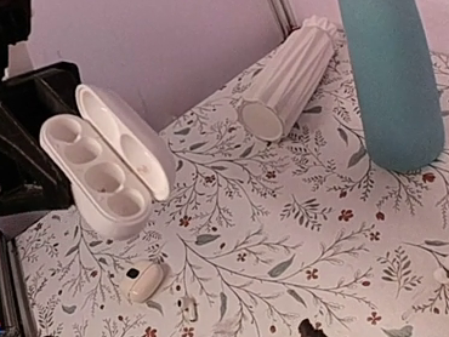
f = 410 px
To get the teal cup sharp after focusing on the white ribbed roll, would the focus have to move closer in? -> Yes
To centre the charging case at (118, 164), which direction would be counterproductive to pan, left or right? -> Right
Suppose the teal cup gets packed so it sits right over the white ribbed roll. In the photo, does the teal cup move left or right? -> Left
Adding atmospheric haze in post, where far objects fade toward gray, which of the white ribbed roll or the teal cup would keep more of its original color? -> The teal cup
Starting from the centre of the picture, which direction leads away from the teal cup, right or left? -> Left
